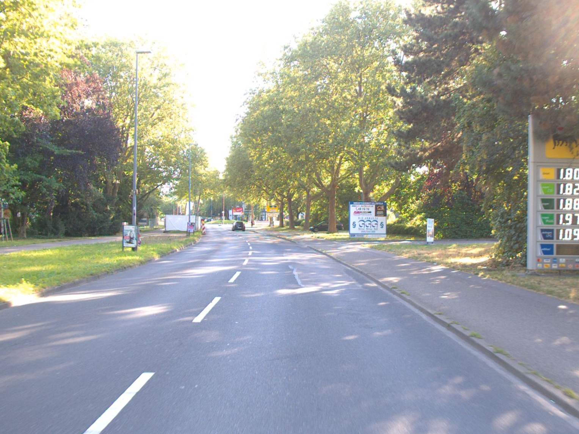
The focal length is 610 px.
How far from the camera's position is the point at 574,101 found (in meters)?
16.7

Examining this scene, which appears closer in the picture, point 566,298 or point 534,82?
point 566,298

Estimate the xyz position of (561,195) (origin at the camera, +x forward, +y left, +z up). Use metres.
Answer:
(15.29, -6.94, 0.52)

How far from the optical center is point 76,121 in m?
48.2

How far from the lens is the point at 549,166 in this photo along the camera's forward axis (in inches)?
635

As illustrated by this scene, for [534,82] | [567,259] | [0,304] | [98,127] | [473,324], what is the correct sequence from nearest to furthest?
1. [473,324]
2. [0,304]
3. [534,82]
4. [567,259]
5. [98,127]

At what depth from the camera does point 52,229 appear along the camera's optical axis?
4929 cm

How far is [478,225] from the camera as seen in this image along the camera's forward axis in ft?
138

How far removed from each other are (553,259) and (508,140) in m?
4.84

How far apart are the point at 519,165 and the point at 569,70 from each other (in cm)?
506

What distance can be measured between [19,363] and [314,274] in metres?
11.6

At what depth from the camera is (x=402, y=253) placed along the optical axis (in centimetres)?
2789

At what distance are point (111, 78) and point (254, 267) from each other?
39964mm

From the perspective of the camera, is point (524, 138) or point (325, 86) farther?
point (325, 86)

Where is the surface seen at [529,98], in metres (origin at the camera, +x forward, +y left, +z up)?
(14.01, -5.61, 2.63)

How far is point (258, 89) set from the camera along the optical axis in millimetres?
68379

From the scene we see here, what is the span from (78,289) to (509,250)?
1427 centimetres

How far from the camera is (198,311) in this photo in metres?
10.3

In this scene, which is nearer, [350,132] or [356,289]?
[356,289]

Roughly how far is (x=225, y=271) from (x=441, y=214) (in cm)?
2784

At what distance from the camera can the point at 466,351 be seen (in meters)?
7.40

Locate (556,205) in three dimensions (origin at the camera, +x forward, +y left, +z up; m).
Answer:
(15.33, -6.83, 0.29)

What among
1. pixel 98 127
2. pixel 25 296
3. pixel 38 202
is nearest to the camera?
pixel 25 296
